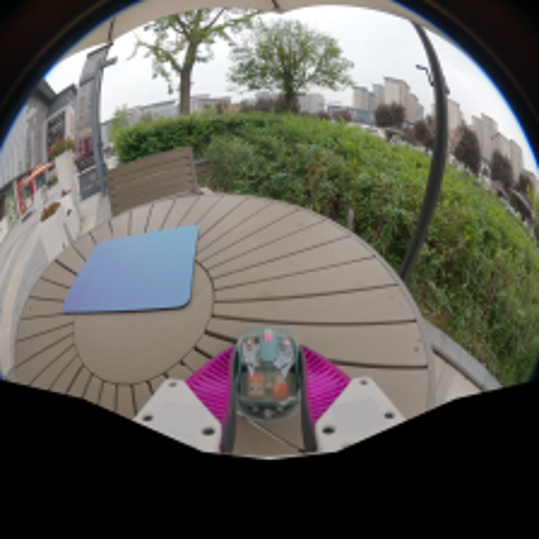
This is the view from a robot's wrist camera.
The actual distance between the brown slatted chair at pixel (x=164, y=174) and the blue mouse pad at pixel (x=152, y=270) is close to 0.837m.
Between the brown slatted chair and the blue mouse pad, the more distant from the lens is the brown slatted chair.
